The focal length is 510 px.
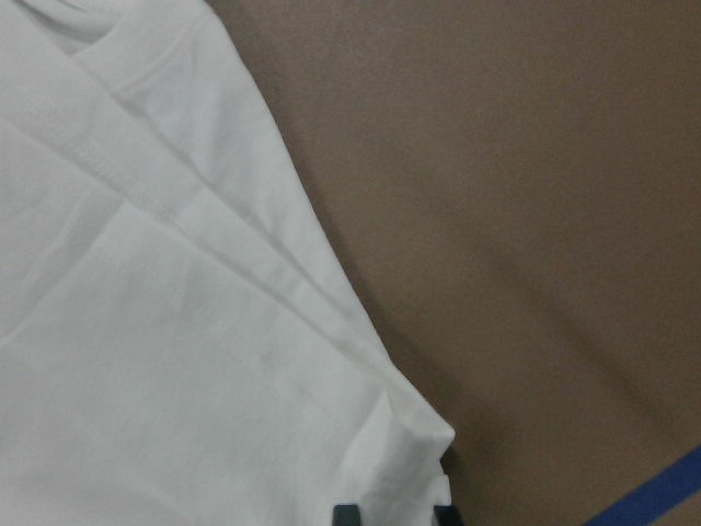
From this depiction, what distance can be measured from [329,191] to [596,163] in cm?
8.8

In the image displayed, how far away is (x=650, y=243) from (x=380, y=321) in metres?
0.089

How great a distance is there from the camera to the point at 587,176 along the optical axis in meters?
0.165

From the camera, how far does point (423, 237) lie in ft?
0.552

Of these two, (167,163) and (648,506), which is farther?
(167,163)

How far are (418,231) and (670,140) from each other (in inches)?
3.39

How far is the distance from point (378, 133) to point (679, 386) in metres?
0.124

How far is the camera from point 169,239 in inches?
6.93

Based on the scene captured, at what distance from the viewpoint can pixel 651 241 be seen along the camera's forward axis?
160 mm

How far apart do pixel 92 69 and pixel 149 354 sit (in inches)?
4.30

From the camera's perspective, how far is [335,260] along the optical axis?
6.64 inches

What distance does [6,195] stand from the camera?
185mm

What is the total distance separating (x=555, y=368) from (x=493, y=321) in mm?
24

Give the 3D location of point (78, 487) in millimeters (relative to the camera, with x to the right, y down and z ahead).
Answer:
(-90, 74, 166)

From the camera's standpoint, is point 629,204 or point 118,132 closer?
point 629,204

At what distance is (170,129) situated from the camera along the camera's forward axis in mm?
183

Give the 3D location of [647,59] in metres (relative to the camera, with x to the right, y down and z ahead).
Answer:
(0.099, -0.067, 0.168)

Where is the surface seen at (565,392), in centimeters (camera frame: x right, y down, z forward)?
(6.6, 4.1, 15.6)

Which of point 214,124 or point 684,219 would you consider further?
point 214,124

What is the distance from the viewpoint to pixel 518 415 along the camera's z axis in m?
0.157

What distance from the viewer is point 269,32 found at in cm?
18.5
